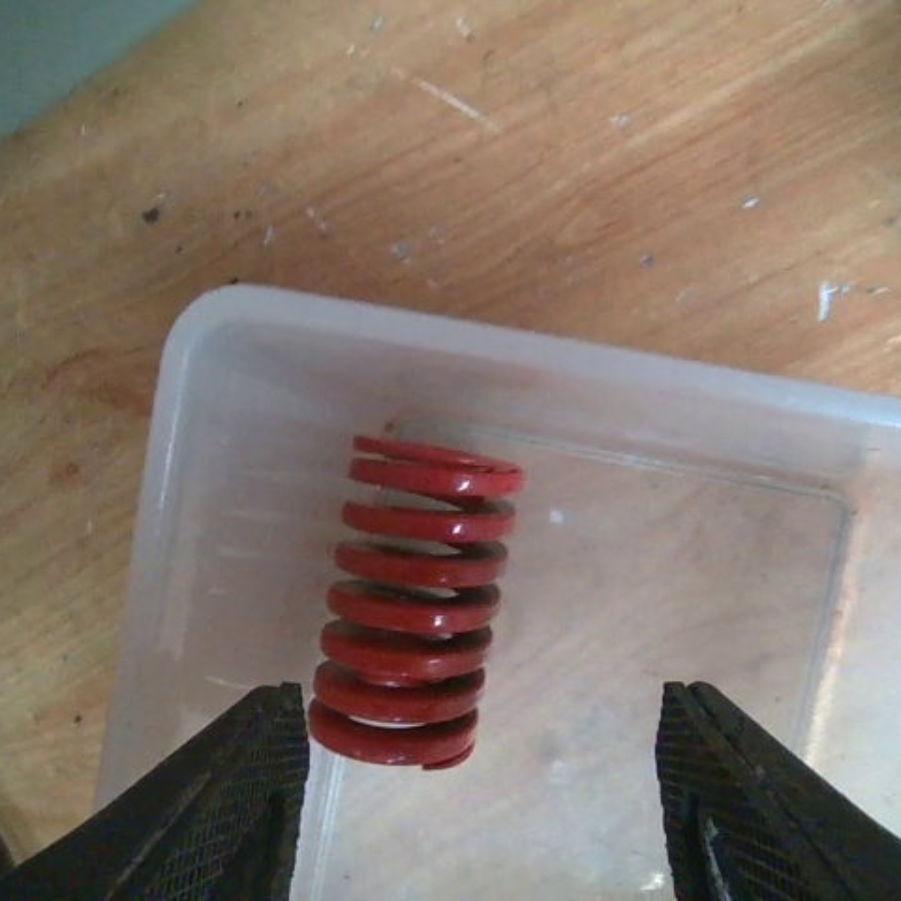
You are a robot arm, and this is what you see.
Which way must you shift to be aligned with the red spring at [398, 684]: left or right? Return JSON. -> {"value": "left"}
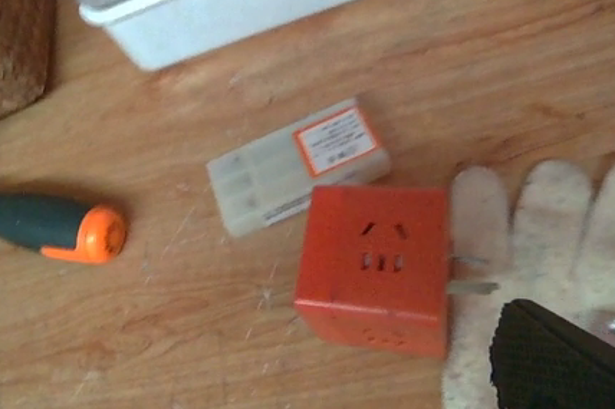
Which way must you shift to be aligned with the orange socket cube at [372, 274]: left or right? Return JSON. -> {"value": "right"}
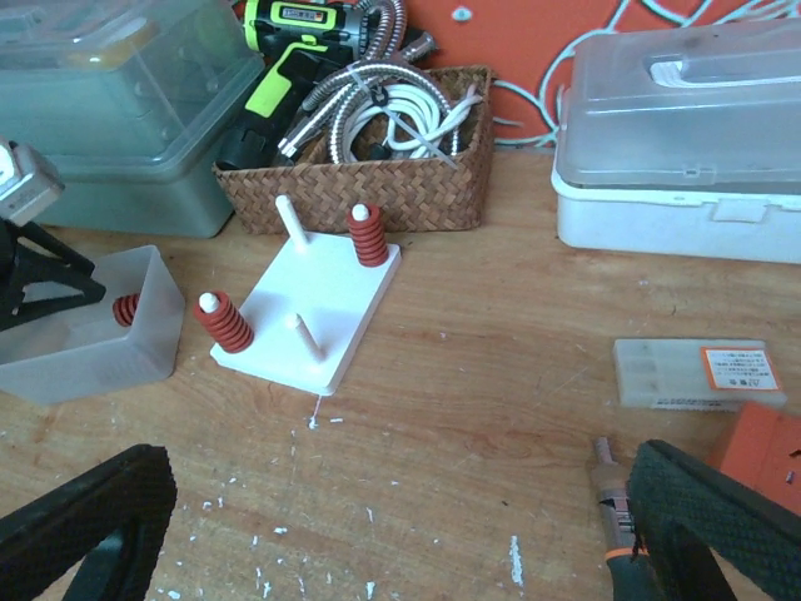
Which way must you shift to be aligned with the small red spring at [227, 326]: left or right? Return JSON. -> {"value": "left"}
